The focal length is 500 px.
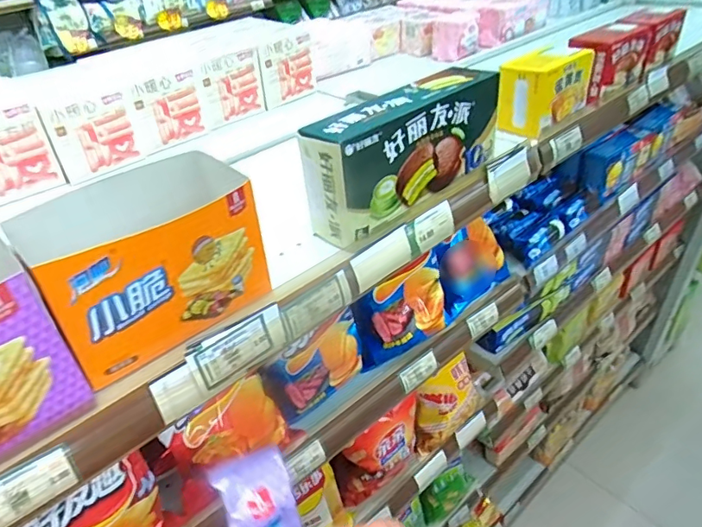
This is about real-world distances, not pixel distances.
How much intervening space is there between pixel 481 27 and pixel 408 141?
642 mm

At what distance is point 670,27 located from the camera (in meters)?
0.73

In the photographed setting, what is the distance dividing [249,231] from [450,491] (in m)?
0.84

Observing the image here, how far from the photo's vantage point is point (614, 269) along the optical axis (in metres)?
1.15

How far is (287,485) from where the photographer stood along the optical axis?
30.5 cm

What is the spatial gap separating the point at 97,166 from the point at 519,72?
1.831 feet

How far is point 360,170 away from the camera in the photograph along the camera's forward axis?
0.44 metres

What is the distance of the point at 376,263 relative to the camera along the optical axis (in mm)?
481

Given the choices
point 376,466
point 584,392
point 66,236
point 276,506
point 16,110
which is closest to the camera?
point 276,506

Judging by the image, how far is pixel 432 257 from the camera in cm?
60.4

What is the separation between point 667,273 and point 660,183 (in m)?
0.63

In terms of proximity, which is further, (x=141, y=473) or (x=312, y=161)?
(x=312, y=161)

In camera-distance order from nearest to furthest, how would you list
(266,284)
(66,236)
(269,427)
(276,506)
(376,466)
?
1. (276,506)
2. (66,236)
3. (266,284)
4. (269,427)
5. (376,466)

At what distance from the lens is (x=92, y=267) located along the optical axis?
311 mm

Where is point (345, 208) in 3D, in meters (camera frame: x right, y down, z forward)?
(-0.005, -0.050, 0.452)

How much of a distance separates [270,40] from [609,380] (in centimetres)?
138.0

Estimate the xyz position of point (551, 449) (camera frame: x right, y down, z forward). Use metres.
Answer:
(0.569, 0.531, 1.467)

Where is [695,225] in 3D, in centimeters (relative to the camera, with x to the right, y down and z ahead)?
(93.3, -10.5, 142.1)

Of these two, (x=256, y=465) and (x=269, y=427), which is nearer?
(x=256, y=465)

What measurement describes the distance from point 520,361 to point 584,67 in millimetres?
552

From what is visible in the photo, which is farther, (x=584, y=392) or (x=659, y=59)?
(x=584, y=392)

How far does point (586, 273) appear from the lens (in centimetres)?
101.4

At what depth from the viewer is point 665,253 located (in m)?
1.41
